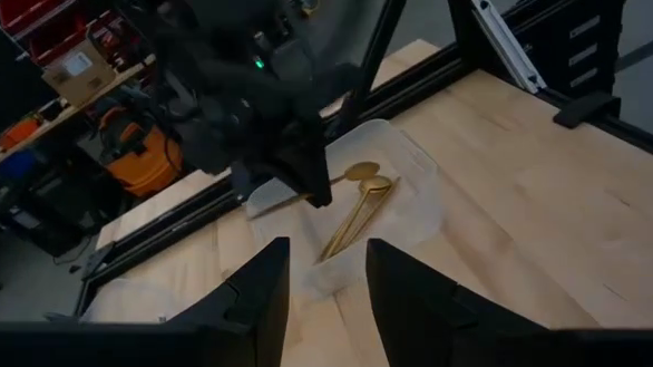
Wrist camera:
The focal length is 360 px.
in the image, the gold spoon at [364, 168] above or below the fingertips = above
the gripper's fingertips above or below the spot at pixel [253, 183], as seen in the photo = below
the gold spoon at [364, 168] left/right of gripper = right
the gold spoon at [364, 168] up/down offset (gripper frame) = down by 8.0 cm
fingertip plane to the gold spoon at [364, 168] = 38.2 cm
